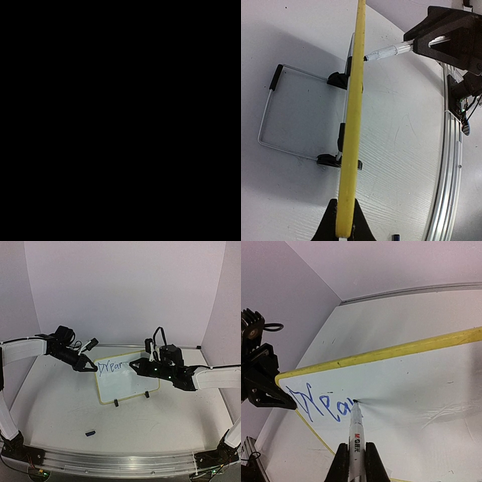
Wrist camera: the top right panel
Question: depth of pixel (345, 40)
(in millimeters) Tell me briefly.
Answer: Looks like 410 mm.

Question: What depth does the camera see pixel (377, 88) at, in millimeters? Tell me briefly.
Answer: Around 397 mm.

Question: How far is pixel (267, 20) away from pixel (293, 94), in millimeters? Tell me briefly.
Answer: I'd say 216 mm.

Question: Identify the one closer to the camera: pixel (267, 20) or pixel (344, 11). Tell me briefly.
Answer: Pixel (267, 20) sits closer.

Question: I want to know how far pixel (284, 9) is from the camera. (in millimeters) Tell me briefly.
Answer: Roughly 352 mm from the viewpoint.

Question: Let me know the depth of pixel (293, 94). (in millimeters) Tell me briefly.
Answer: 283 mm from the camera.

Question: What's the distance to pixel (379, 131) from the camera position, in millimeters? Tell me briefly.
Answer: 349 mm from the camera.

